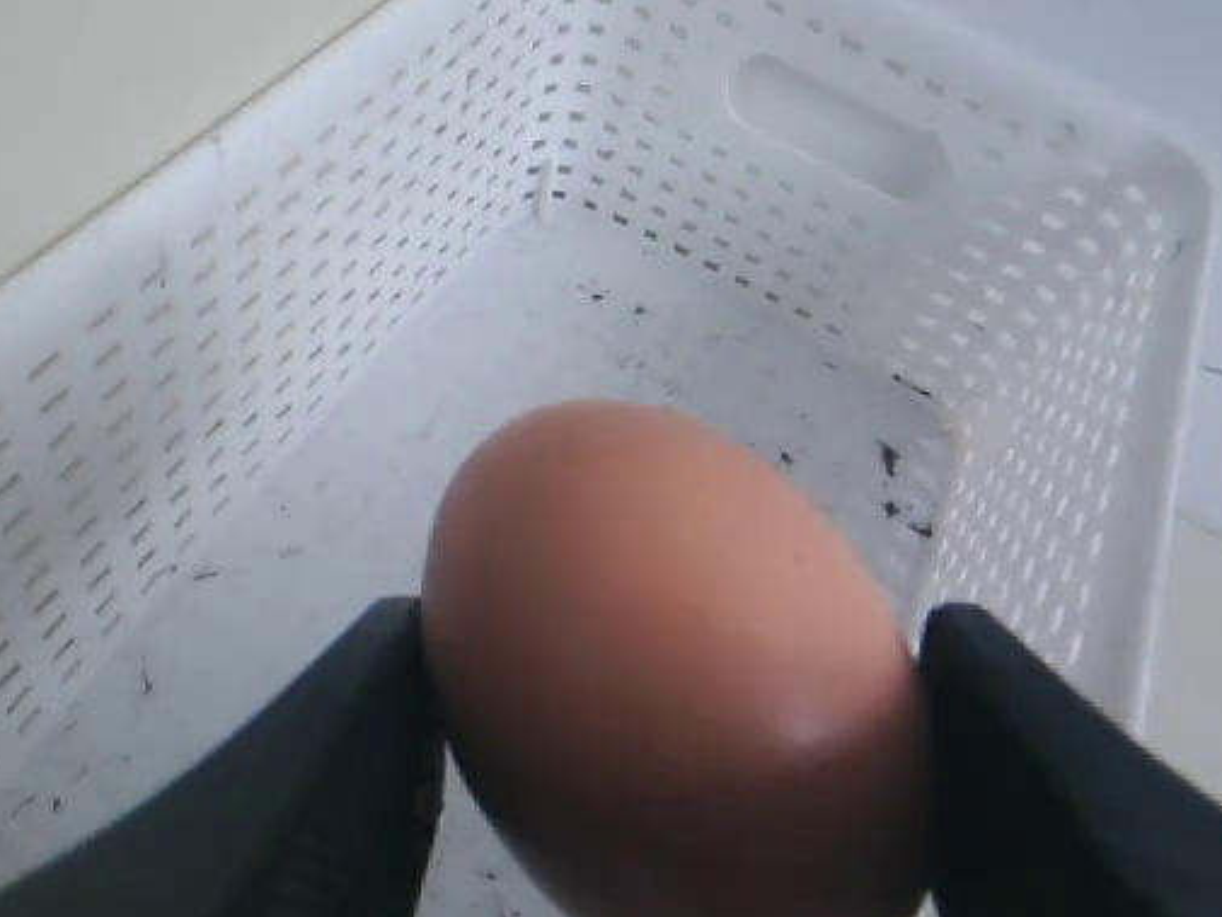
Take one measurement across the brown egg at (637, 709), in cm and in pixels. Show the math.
Physical span ≈ 4.0 cm
Edge pixels: (459, 755), (902, 641)
Apparent span = √((902 − 459)² + (755 − 641)²) = 457 px
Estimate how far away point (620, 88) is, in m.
0.275
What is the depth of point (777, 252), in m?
0.286
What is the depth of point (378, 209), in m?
0.222
